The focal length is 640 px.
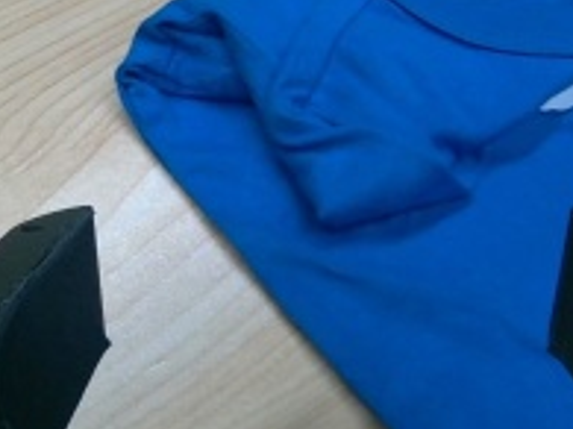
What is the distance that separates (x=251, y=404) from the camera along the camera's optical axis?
14.5 centimetres

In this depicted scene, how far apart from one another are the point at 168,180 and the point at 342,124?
0.162 feet

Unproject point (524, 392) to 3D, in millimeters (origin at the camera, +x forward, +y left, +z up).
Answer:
(152, -57, -43)

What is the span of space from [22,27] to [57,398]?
0.495 feet

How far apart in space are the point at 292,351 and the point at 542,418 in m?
0.061

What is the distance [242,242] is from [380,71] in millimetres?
62

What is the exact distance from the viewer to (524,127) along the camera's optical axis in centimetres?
19.6

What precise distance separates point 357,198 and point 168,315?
5.5 cm

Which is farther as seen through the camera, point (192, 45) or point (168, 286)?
point (192, 45)

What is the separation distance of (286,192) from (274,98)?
26 millimetres

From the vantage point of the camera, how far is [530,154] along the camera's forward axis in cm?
19.1

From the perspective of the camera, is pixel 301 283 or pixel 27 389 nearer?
pixel 27 389

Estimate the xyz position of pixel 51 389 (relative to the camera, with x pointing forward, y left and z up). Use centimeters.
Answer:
(8.4, 3.2, -2.4)

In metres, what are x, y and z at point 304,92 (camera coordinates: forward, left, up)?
(0.175, -0.005, 0.033)

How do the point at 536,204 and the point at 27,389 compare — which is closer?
the point at 27,389

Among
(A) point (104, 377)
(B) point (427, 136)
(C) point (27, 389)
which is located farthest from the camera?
(B) point (427, 136)

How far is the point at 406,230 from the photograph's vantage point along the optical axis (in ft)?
0.565

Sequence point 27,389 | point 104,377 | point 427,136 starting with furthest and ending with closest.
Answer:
1. point 427,136
2. point 104,377
3. point 27,389

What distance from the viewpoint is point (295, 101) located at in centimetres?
17.4

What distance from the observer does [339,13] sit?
0.190 metres

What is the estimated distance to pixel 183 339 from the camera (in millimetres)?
152

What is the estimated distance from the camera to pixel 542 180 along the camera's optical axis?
0.187 m

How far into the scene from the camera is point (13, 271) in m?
0.080
